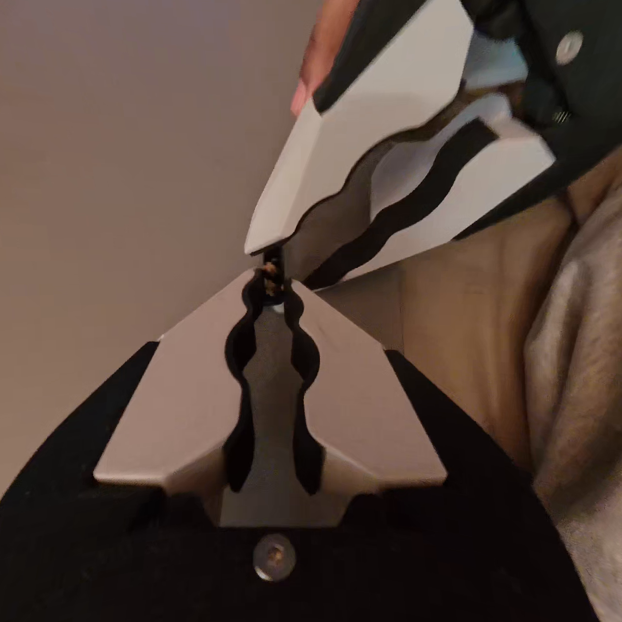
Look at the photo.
**What's the distance from my viewpoint to the spot at pixel x=251, y=59?**
The spot at pixel x=251, y=59 appears at a camera distance of 0.220 meters.

**Give the range difference of the spot at pixel x=9, y=247 relative to the spot at pixel x=475, y=497.**
The offset in depth of the spot at pixel x=9, y=247 relative to the spot at pixel x=475, y=497 is 0.084 meters.

**How far away from the viewer does the spot at pixel x=19, y=491 sit?**
The range from the camera to the spot at pixel x=19, y=491 is 0.057 meters.

**Between the spot at pixel x=475, y=497 and the spot at pixel x=212, y=111, how far is it?**
The direct distance between the spot at pixel x=212, y=111 and the spot at pixel x=475, y=497 works out to 0.217 meters.

**How far is the spot at pixel x=61, y=359 from where the picture was taken?**
Seen from the camera, the spot at pixel x=61, y=359 lies at a depth of 0.139 meters.

**Quick one: depth of the spot at pixel x=212, y=111?**
The spot at pixel x=212, y=111 lies at roughly 0.200 meters from the camera.

